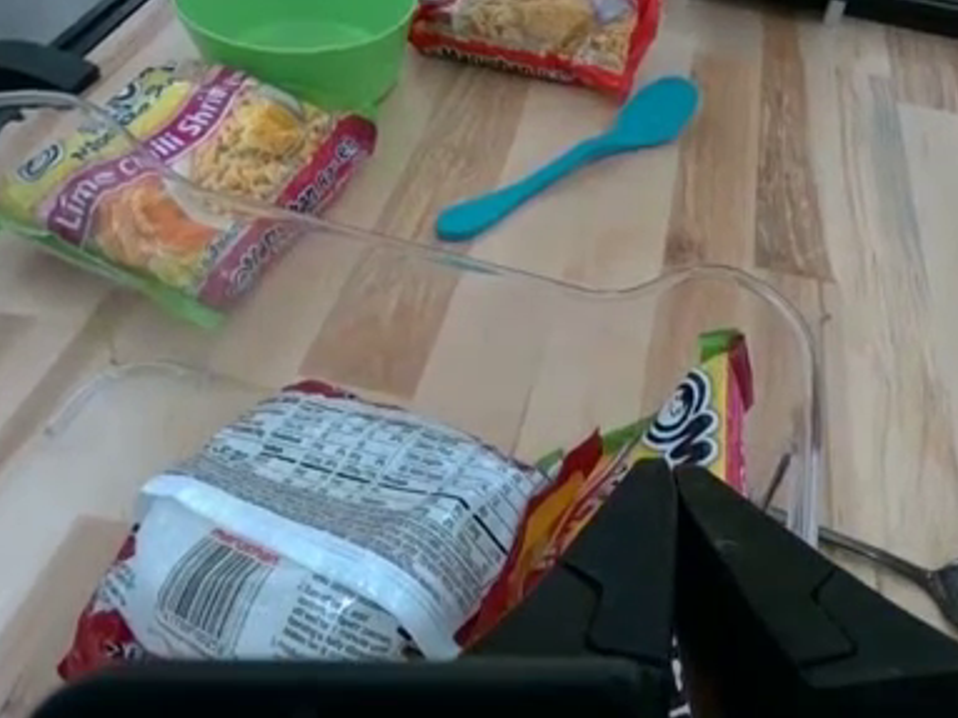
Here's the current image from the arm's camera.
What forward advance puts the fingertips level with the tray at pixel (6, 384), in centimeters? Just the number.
17.5

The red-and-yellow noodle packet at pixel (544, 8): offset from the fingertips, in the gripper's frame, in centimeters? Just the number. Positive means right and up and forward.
-4.1, 7.9, 39.5

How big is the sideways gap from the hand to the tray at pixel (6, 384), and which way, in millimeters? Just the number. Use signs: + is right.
-226

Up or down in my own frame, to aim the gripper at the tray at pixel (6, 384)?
down

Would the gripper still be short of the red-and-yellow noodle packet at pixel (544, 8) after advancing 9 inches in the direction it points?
Yes.

